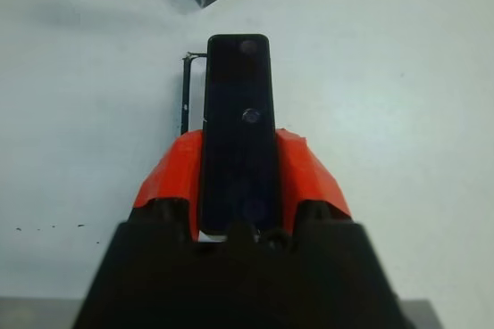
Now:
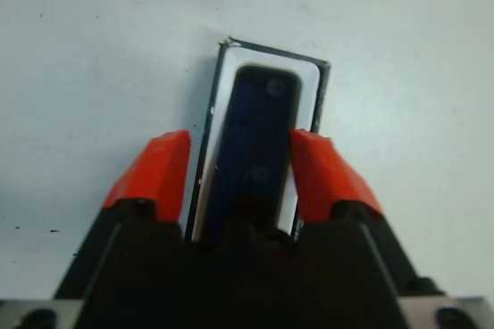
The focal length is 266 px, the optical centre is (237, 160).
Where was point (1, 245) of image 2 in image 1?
[41, 243]
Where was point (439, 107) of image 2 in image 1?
[387, 76]
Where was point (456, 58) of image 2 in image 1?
[393, 33]
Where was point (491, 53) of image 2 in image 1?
[427, 22]
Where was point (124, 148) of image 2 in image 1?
[126, 154]
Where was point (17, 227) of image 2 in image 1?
[52, 227]
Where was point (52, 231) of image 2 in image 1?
[79, 225]
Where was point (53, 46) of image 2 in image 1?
[67, 89]
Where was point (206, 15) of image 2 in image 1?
[175, 45]
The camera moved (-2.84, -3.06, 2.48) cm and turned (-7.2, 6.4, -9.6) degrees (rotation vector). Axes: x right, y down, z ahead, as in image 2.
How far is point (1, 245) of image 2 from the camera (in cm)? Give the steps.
Match in image 1: (41, 243)
Lens distortion: small
With the camera's turn undone = (41, 243) rotated by (7.2, -6.4, 9.6) degrees = (-13, 175)
Disparity in y = 175 − 245 = -70 px
Pixels from centre = 175 − 160 = 15 px
Depth = (focal length × move down − pixels from centre × move ahead) / disparity = (266 × (-3.06) − 15 × 2.48) / (-70) = (-813.96 − 37.2) / (-70) = -851.16 / (-70) = 12.2 cm
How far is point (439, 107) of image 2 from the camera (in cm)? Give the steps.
Match in image 1: (387, 76)
Lens distortion: small
With the camera's turn undone = (387, 76) rotated by (7.2, -6.4, 9.6) degrees = (369, 68)
Disparity in x = 369 − 439 = -70 px
Pixels from centre = 369 − 237 = 132 px
Depth = (focal length × move right − pixels from centre × move ahead) / disparity = (266 × (-2.84) − 132 × 2.48) / (-70) = (-755.44 − 327.36) / (-70) = -1082.8 / (-70) = 15.5 cm
